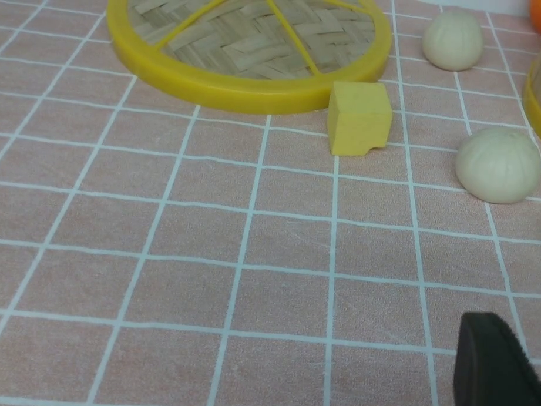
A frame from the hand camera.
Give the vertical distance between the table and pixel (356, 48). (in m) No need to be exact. approx. 0.02 metres
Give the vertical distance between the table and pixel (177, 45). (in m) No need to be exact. approx. 0.02 metres
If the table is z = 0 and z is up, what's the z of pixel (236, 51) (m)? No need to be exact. approx. 0.02 metres
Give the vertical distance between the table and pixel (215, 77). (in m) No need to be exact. approx. 0.02 metres
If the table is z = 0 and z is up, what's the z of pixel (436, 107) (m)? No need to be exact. approx. 0.00 metres
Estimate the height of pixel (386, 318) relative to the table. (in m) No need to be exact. approx. 0.00 metres
